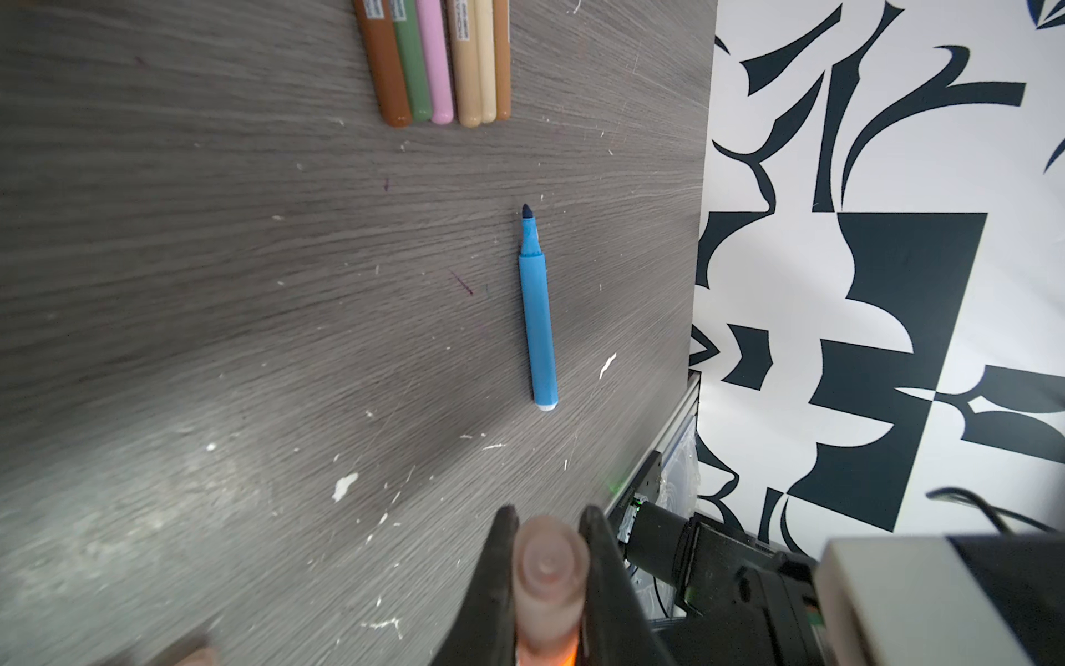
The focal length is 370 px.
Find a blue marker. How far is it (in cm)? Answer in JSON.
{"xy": [530, 260], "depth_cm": 21.0}
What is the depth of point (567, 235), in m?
0.258
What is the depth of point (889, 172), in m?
0.453
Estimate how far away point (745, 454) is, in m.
0.649
